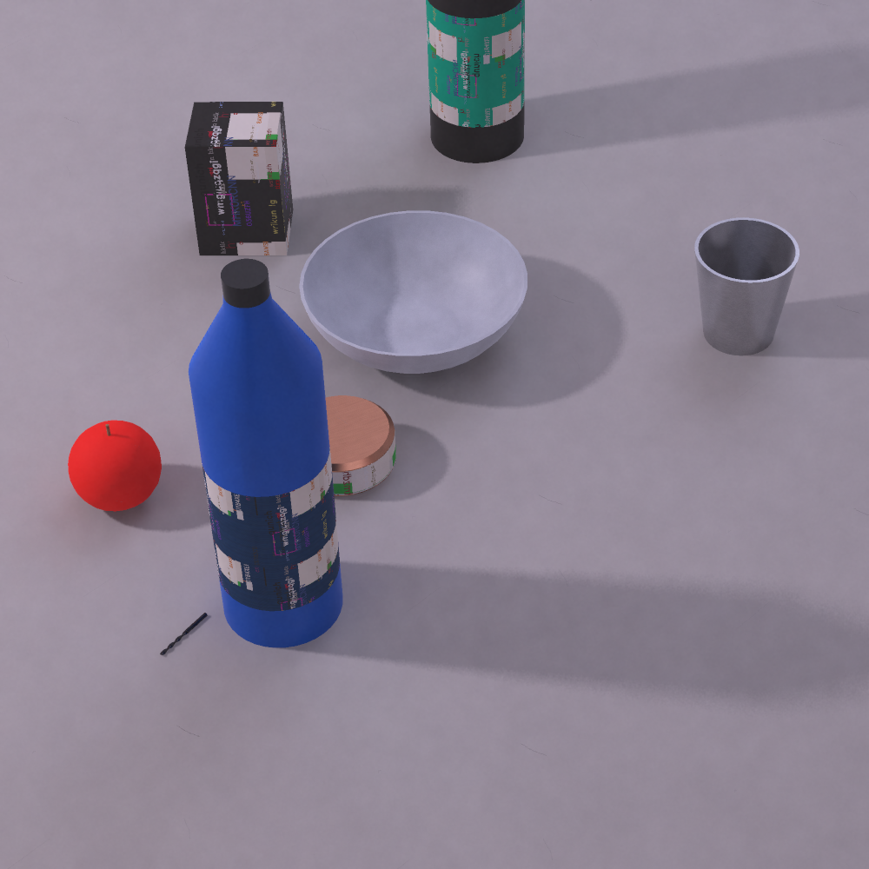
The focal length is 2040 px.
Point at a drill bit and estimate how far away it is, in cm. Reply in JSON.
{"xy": [185, 633], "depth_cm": 147.6}
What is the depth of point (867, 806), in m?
1.353
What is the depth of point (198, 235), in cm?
178.0
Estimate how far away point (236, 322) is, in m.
1.291
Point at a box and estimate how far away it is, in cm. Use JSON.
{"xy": [240, 178], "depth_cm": 173.5}
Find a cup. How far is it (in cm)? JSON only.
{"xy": [743, 302], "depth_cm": 163.0}
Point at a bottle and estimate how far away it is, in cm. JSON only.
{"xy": [267, 466], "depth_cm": 134.0}
